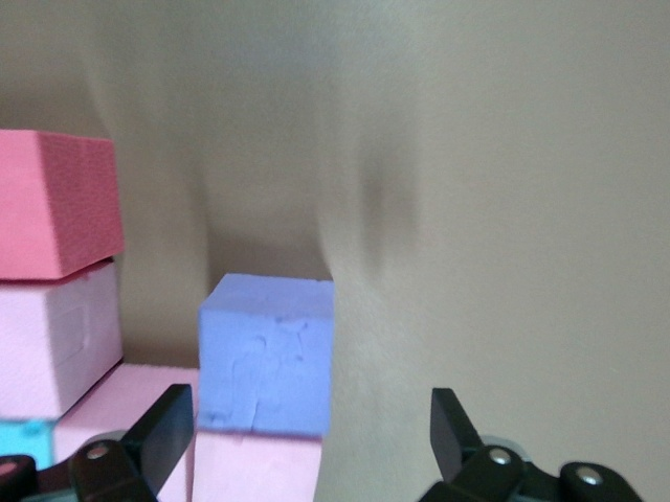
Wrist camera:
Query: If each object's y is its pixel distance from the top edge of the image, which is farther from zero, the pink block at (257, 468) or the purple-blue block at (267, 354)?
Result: the pink block
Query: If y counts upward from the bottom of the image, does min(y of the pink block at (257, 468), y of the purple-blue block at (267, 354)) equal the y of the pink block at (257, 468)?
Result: yes
